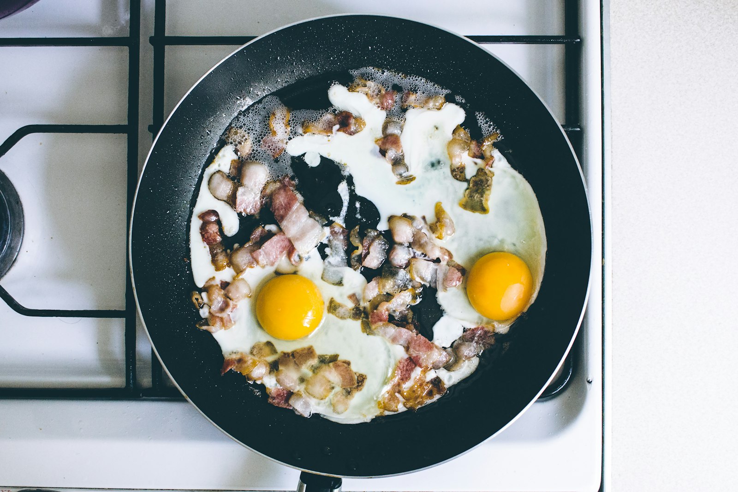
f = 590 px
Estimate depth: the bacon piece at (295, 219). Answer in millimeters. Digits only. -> 364
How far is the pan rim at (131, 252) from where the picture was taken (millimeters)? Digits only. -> 342
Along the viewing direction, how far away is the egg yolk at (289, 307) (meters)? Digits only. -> 0.351
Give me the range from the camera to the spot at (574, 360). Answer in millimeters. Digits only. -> 363
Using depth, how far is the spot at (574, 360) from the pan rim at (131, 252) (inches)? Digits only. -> 10.8
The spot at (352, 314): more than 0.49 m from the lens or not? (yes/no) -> No
